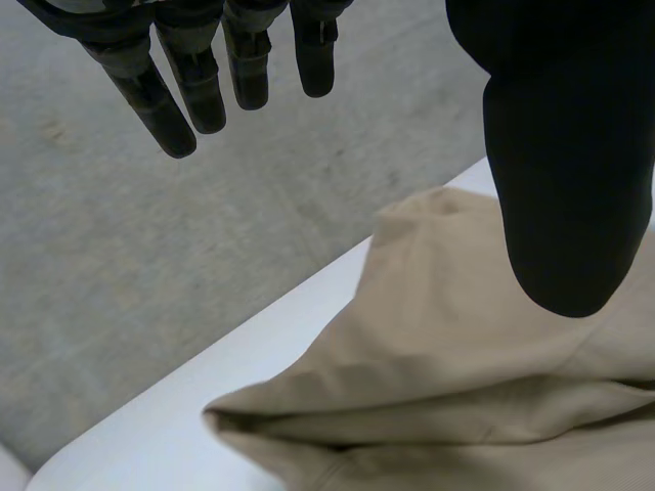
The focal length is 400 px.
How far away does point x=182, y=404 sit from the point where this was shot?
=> 56.6 centimeters.
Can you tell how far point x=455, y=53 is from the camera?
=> 80.4 centimeters.
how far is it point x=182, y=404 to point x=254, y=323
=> 17.2 centimeters.
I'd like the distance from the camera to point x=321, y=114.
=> 71.7 centimeters.
